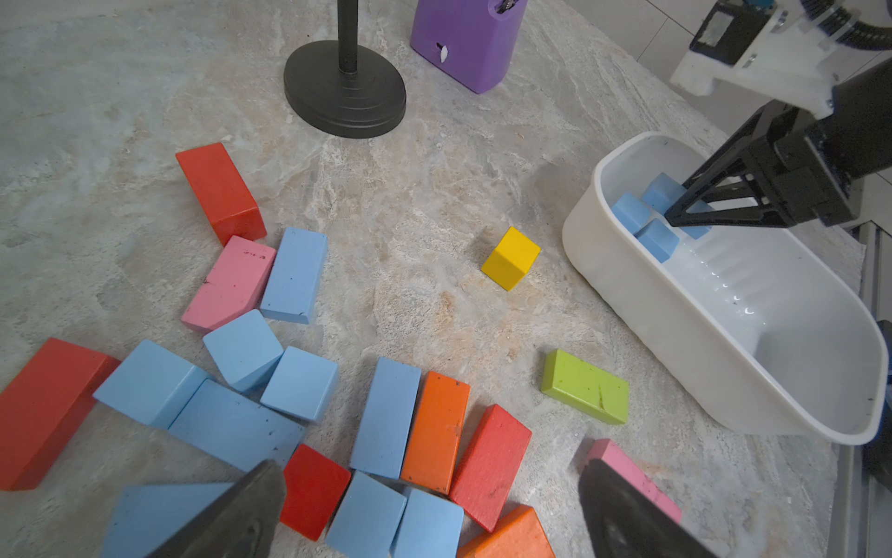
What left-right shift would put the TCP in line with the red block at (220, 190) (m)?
0.132 meters left.
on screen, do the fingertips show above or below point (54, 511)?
The fingertips appear above point (54, 511) in the picture.
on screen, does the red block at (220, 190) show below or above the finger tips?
The red block at (220, 190) appears above the finger tips in the photo.
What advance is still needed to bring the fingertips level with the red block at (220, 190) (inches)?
5.4 inches ahead.
